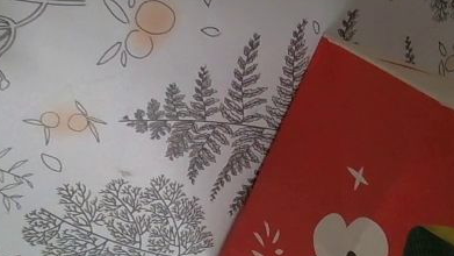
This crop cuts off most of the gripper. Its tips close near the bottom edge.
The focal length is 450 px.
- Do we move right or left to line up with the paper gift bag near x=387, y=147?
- My answer: right.
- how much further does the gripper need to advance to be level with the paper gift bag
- Still 39 millimetres.
